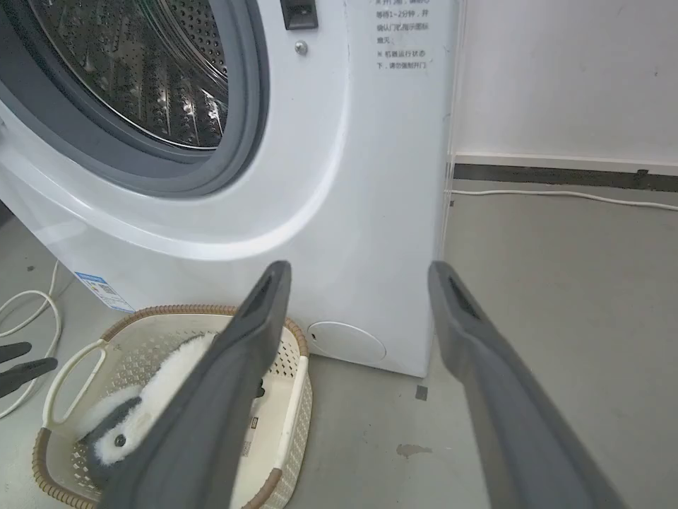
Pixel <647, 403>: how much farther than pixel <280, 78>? 17.8 cm
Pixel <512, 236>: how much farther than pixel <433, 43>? 48.5 cm
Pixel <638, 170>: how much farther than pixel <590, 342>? 16.1 cm
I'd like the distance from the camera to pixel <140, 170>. 41.1 cm
